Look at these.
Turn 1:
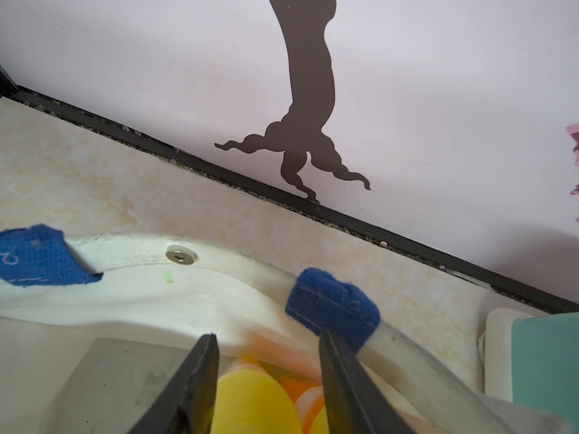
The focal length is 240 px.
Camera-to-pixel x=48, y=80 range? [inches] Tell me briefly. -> Approximately 15.7 inches.
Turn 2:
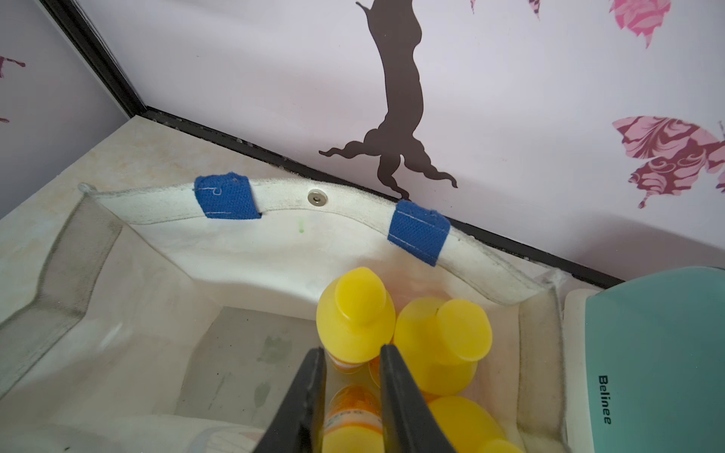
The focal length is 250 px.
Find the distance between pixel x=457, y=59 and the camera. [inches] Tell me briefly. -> 11.8 inches, roughly.
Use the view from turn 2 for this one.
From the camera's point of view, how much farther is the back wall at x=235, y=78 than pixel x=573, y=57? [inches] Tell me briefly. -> 6.9 inches farther.
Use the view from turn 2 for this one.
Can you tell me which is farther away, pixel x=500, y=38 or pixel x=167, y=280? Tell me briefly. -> The farther one is pixel x=500, y=38.
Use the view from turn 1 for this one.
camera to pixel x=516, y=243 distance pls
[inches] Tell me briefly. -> It's roughly 15.4 inches from the lens.
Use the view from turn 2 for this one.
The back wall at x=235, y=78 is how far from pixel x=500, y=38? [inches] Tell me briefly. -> ~15.7 inches
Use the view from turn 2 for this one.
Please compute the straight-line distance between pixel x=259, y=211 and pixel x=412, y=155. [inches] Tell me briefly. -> roughly 11.9 inches
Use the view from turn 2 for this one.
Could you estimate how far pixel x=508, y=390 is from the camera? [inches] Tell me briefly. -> Maybe 5.4 inches.
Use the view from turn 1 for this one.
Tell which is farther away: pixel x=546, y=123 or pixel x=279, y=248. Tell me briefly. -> Pixel x=279, y=248, it's more distant.
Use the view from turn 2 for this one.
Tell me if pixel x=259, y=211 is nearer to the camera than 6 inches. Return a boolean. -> False
